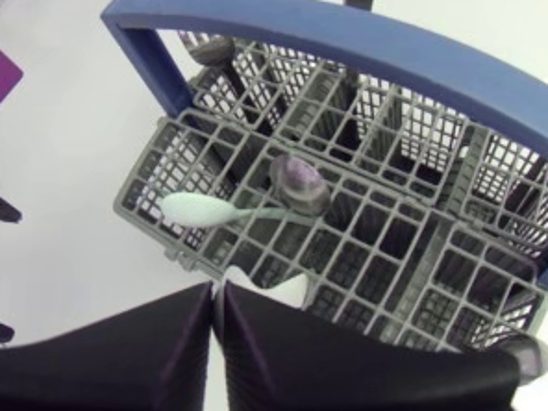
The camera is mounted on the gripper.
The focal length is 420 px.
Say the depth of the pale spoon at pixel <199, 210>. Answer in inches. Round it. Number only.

7

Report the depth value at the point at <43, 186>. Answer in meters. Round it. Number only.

0.41

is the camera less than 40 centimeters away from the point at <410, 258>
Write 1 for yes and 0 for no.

1

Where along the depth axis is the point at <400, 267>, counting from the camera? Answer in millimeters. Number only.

172

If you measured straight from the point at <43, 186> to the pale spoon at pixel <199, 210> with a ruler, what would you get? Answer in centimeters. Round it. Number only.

32

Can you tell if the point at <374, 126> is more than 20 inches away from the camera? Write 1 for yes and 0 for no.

0

